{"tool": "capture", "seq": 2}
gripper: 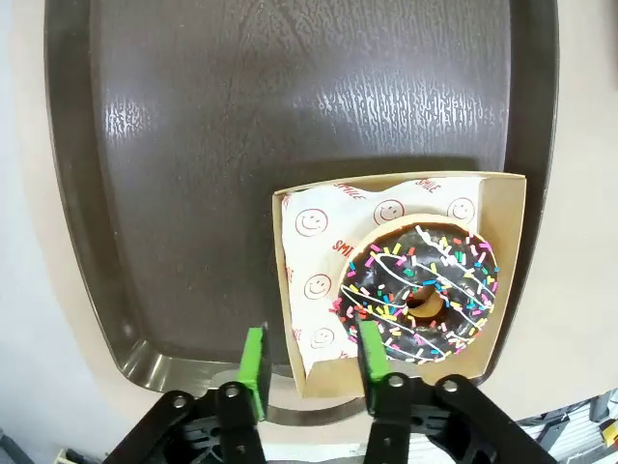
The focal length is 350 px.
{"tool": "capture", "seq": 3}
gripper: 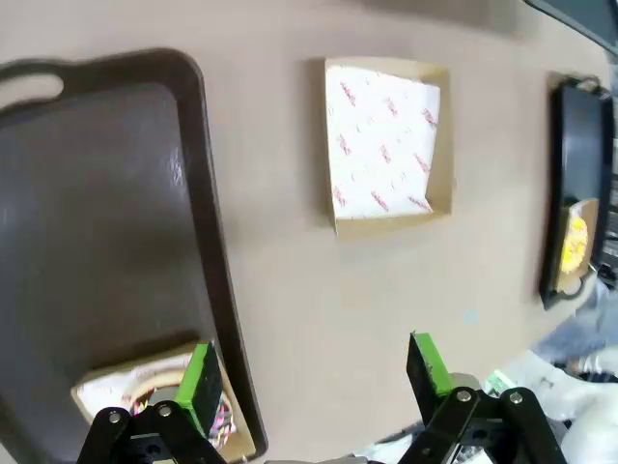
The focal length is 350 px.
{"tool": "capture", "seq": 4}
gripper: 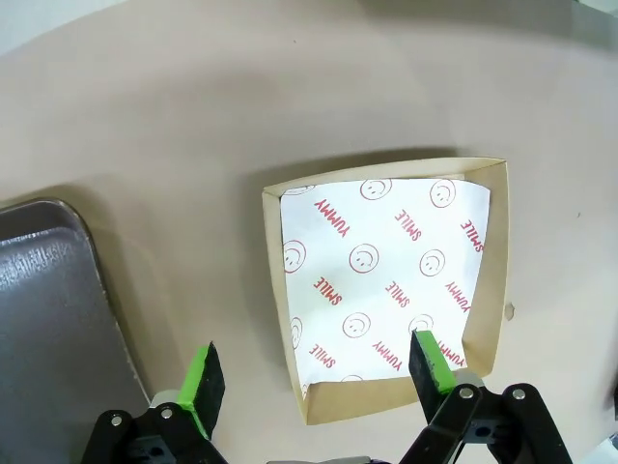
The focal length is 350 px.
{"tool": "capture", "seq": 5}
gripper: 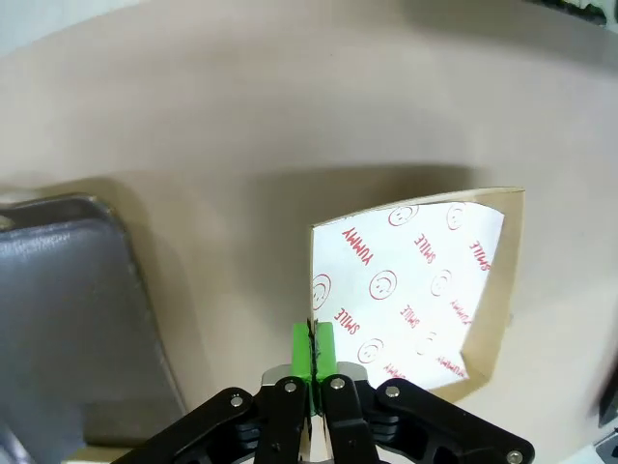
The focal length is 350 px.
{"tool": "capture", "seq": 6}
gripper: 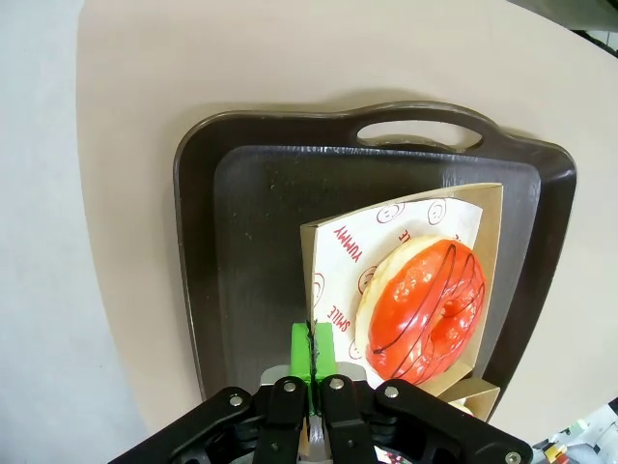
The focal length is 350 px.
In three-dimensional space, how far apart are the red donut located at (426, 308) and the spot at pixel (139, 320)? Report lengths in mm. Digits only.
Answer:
193
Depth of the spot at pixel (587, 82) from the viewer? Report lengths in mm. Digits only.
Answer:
215
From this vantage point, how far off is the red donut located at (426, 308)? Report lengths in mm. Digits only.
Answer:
163
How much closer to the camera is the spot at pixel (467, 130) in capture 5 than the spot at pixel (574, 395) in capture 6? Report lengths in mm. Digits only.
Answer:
208
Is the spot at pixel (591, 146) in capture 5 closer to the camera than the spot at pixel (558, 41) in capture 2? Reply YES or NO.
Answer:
NO
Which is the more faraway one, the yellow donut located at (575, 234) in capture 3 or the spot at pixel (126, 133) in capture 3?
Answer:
yellow donut located at (575, 234) in capture 3
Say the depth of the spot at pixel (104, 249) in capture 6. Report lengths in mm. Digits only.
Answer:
206
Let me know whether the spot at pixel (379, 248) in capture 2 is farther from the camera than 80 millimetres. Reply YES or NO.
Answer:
YES
